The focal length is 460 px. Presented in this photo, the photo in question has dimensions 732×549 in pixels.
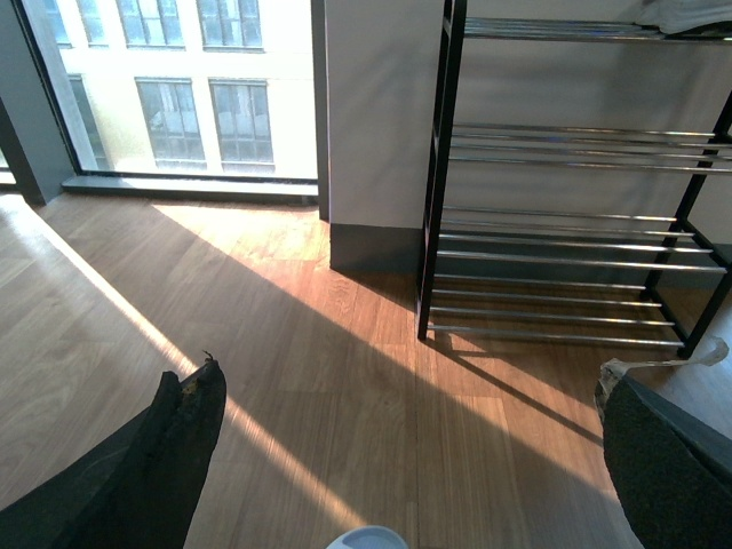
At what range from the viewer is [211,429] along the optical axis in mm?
90

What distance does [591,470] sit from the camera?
639mm

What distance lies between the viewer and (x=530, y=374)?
78.2 centimetres

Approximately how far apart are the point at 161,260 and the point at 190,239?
11.6cm

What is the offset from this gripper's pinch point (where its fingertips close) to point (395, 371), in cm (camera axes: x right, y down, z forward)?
(4.1, 13.4, 68.5)

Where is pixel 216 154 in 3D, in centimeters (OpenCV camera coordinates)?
(-48.7, -41.1, 148.5)

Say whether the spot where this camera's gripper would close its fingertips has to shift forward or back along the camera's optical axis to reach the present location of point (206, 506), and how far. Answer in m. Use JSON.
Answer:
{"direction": "forward", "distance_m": 0.496}

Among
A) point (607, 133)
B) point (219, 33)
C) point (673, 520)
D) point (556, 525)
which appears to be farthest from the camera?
point (219, 33)

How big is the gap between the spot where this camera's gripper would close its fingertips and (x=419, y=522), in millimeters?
565

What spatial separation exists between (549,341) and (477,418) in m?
0.240

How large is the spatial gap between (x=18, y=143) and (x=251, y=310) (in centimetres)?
99.6

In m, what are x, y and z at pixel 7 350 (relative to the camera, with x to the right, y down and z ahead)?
(-0.660, 0.129, 0.832)

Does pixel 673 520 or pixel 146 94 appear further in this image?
pixel 146 94

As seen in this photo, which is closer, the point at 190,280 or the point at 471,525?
the point at 471,525

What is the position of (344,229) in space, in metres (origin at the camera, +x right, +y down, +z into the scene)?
(-0.048, -0.117, 1.040)

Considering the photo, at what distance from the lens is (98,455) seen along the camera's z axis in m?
0.069

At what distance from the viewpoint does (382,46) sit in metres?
0.798

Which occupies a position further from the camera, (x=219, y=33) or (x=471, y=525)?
(x=219, y=33)

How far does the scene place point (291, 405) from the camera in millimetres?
727

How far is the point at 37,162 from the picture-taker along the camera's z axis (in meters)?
1.391

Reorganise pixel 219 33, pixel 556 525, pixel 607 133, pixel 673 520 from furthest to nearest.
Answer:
pixel 219 33, pixel 607 133, pixel 556 525, pixel 673 520

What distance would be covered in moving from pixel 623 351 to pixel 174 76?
1390 mm

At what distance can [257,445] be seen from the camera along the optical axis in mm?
670

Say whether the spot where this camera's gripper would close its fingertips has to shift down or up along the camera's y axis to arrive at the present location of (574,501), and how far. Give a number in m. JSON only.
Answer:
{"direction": "down", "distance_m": 0.273}

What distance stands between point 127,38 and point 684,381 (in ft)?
5.300

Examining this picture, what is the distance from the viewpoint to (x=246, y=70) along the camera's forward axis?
4.402 ft

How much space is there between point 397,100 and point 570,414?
0.628 metres
